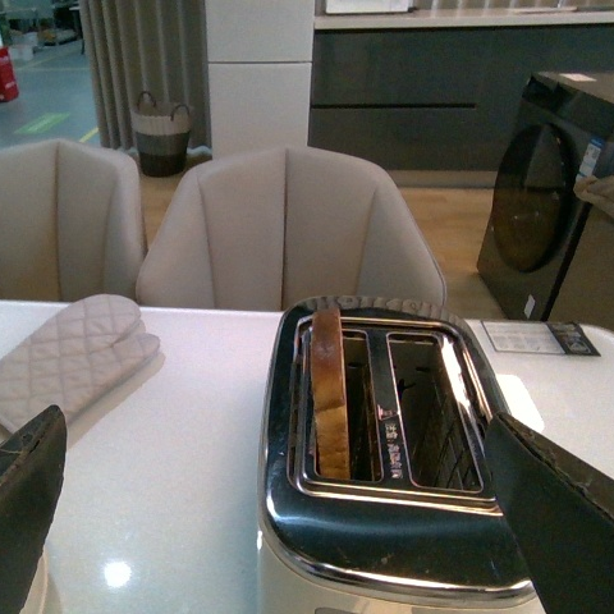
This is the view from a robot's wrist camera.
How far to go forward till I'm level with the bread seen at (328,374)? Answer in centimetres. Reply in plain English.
Moving straight along its axis, the tool tip reaches the level of the bread seen at (328,374) after 17.1 centimetres.

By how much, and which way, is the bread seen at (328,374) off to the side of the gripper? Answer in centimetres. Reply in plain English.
Lining my fingers up with the bread seen at (328,374) takes a sideways move of 4.9 centimetres right.

